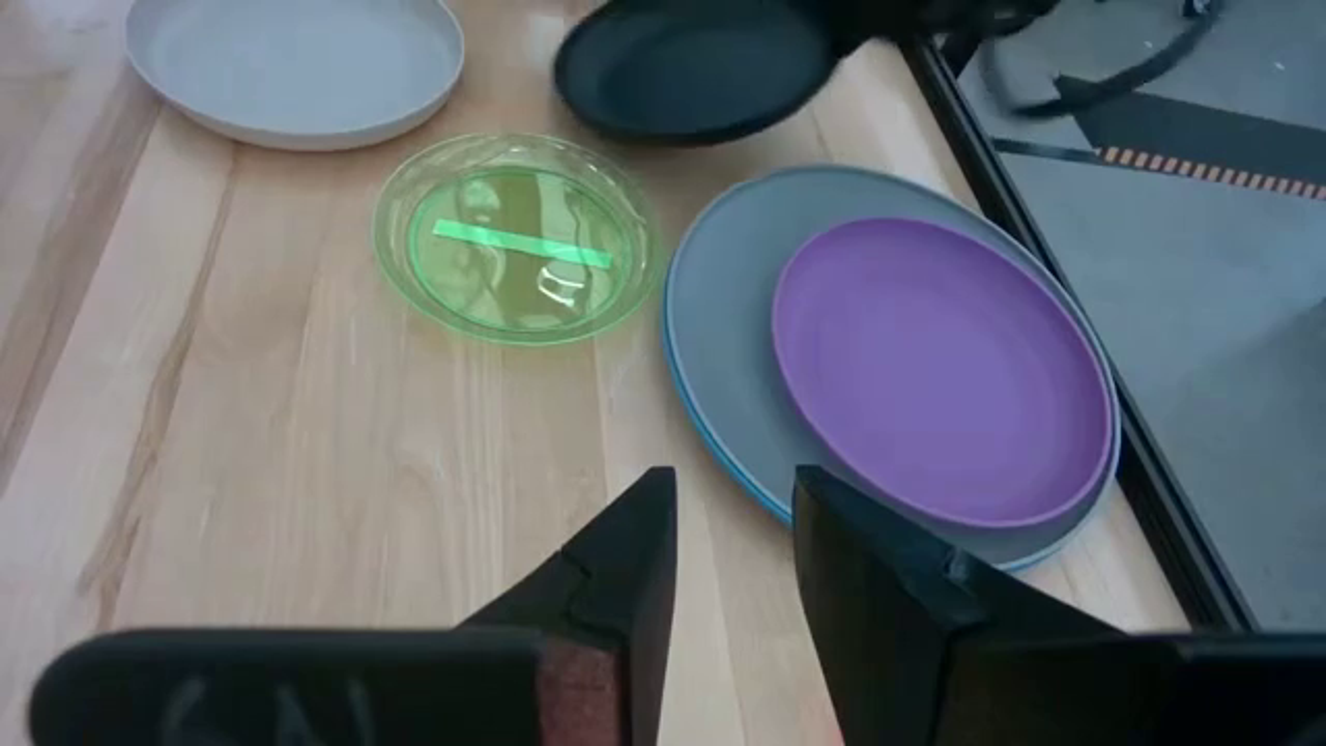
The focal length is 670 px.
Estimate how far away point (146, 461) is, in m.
0.27
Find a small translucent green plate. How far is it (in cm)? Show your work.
Pixel: (512, 226)
Endpoints: (376, 239), (655, 239)
Apparent size = 655 − 376 = 279 px
True size ≈ 15.6 cm
Depth = focal length × true size / apparent size = 670 × 15.6 / 279 = 37.5 cm
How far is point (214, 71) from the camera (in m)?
0.40
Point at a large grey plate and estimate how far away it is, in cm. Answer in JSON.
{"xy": [780, 208], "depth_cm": 42.3}
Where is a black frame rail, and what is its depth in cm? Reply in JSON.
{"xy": [1204, 587], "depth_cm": 33.9}
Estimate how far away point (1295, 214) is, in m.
2.44
